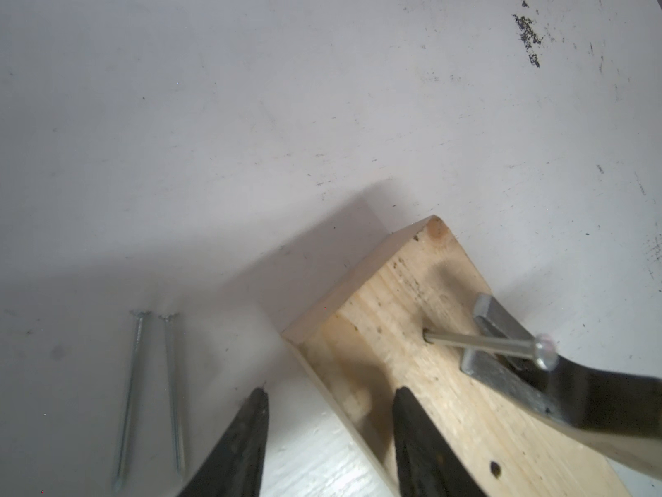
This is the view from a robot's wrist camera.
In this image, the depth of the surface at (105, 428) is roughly 10 cm.
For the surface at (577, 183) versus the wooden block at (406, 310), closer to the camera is the wooden block at (406, 310).
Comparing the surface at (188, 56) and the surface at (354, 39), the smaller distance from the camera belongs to the surface at (188, 56).
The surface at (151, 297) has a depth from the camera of 11 cm.
